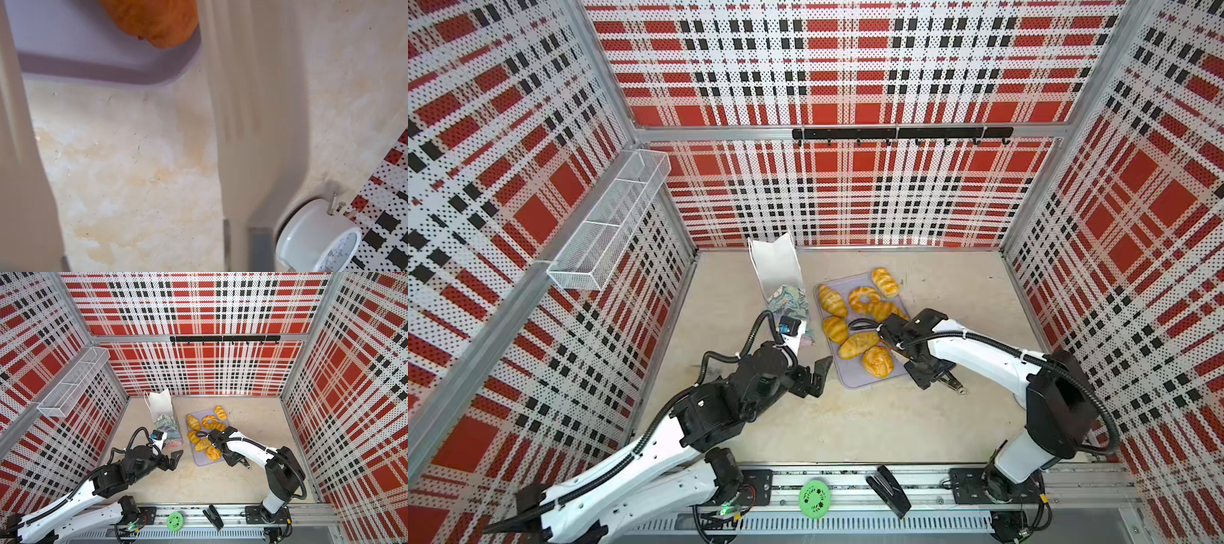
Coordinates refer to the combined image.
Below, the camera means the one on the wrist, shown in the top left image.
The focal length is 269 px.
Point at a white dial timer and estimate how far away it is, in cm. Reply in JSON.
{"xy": [318, 248], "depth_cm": 26.8}
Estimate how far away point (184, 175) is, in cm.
20.1
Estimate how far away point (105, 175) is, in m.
0.171
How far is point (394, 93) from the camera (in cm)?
28.1
